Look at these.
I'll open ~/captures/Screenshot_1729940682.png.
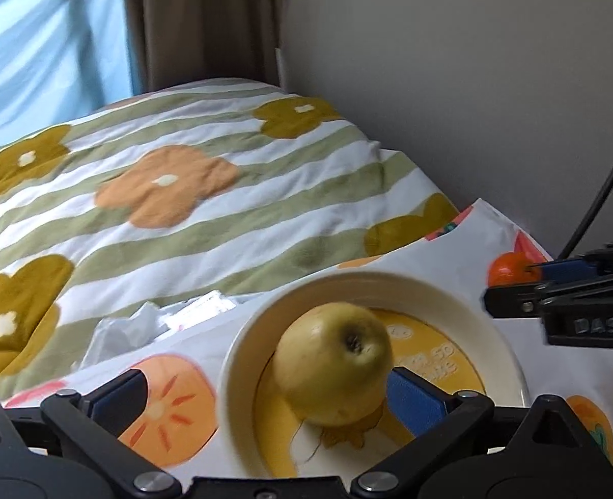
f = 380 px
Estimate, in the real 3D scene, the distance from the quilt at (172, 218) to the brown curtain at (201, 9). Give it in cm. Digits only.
90.2

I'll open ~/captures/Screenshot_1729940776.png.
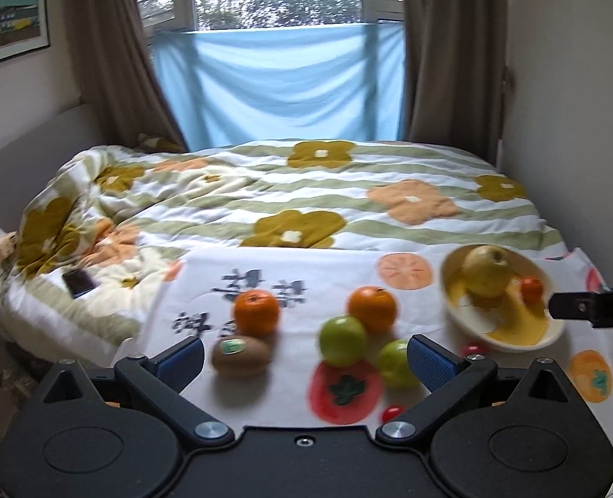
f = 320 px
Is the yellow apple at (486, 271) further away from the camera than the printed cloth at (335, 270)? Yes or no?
No

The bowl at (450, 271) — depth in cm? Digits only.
41.6

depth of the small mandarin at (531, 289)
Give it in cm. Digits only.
35.7

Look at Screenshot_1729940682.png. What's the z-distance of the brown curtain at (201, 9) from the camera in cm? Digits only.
108.5

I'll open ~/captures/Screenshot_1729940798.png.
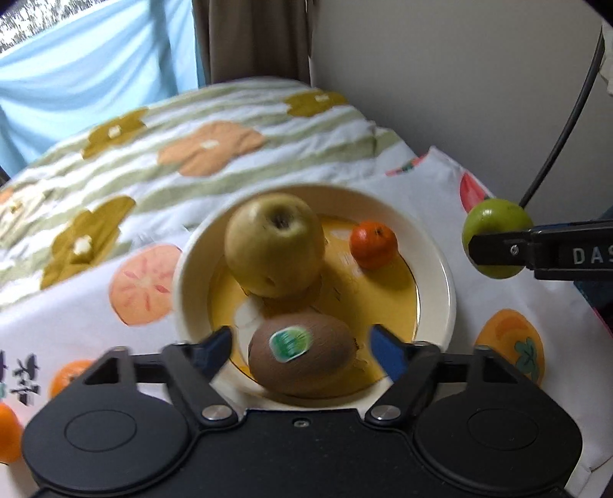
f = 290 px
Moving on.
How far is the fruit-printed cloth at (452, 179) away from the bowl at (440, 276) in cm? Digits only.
16.2

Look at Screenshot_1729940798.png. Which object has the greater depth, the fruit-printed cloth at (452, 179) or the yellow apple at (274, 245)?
fruit-printed cloth

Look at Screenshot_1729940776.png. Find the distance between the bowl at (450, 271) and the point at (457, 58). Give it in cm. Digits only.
129.2

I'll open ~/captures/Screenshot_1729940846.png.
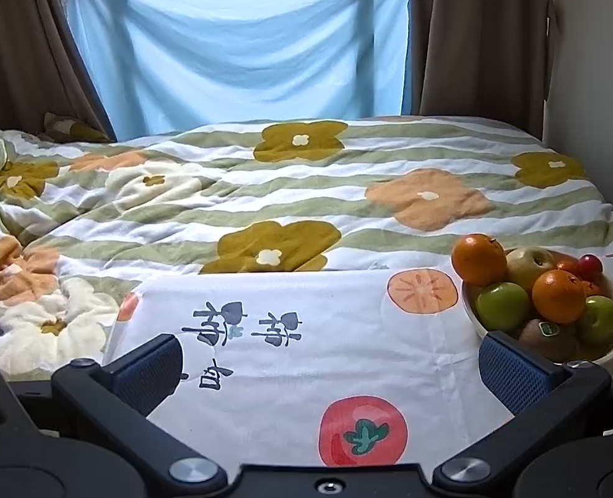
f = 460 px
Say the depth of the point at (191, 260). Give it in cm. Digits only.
94.3

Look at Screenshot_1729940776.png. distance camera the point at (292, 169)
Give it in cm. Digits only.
119.6

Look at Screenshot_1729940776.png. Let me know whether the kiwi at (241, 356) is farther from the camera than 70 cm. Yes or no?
No

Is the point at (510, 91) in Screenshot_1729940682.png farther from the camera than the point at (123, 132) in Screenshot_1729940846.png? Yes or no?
No

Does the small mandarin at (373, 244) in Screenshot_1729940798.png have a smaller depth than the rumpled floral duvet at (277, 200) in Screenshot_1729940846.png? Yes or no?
Yes

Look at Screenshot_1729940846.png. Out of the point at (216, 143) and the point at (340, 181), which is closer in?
point at (340, 181)

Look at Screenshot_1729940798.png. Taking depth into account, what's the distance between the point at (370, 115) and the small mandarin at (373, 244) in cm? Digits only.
97.8

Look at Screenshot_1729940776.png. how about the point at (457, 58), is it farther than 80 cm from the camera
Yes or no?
Yes

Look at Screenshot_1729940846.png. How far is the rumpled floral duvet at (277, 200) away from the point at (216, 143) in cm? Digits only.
42.1

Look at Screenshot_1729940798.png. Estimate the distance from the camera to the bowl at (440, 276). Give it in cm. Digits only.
19.5

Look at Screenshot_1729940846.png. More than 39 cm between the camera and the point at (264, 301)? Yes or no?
Yes

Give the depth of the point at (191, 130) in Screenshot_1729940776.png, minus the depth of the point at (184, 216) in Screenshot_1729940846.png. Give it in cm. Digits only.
55.1

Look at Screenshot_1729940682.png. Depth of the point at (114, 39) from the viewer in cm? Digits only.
110.0

